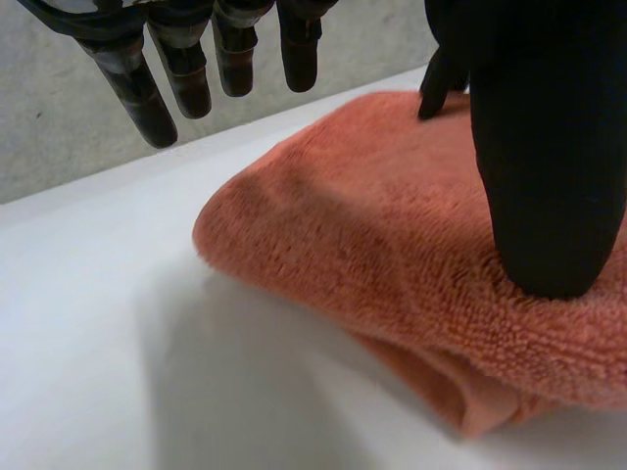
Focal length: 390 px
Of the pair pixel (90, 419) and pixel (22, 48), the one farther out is pixel (22, 48).
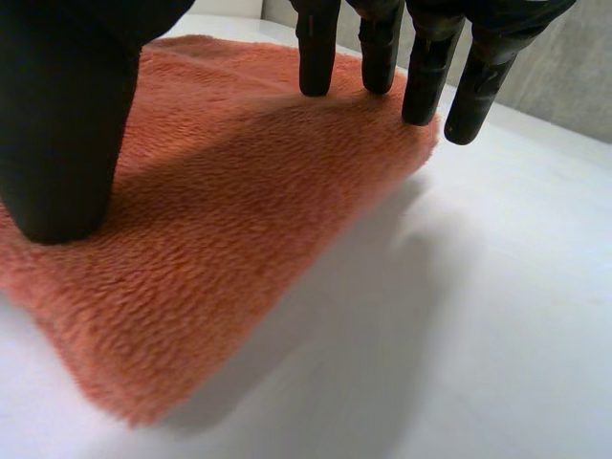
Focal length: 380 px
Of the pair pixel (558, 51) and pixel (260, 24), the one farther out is pixel (260, 24).
